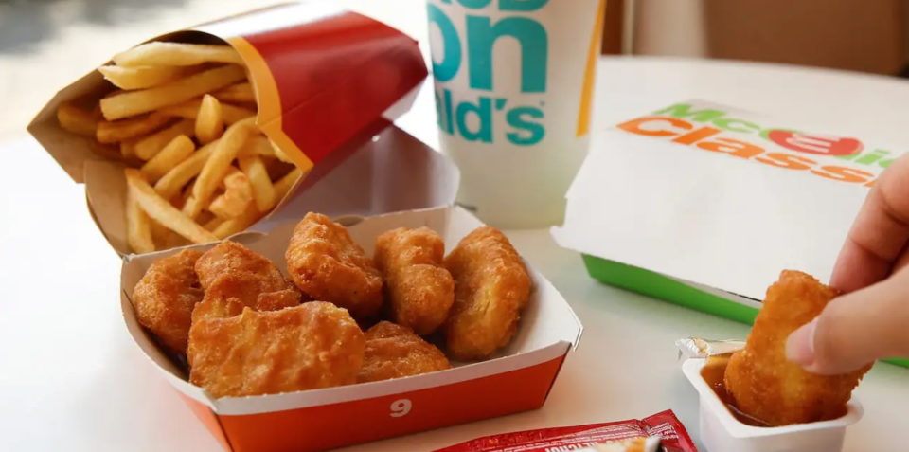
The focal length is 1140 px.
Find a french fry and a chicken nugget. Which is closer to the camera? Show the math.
French fry: at (169, 93), depth ≈ 42.4 cm
Chicken nugget: at (276, 351), depth ≈ 31.0 cm
Compare the depths: 31.0 < 42.4
Closer: chicken nugget
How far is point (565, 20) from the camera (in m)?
0.434
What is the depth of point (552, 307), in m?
0.354
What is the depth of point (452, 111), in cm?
46.4
